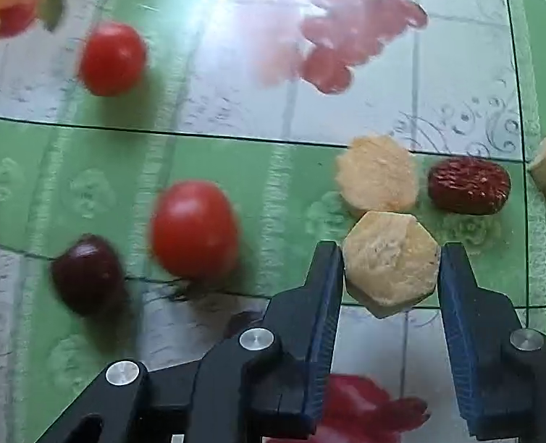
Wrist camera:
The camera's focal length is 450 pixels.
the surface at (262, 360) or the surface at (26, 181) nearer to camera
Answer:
Depth-wise, of the surface at (262, 360) and the surface at (26, 181), the nearer is the surface at (262, 360).
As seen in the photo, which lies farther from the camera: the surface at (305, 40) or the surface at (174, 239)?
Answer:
Between the surface at (305, 40) and the surface at (174, 239), the object deeper in the scene is the surface at (305, 40).
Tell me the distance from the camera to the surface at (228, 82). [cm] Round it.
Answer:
Along the camera's viewing axis, the surface at (228, 82) is 18 centimetres out.
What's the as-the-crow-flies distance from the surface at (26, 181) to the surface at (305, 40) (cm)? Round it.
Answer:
The segment joining the surface at (26, 181) and the surface at (305, 40) has a length of 14 centimetres.
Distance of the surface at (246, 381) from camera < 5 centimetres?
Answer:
No
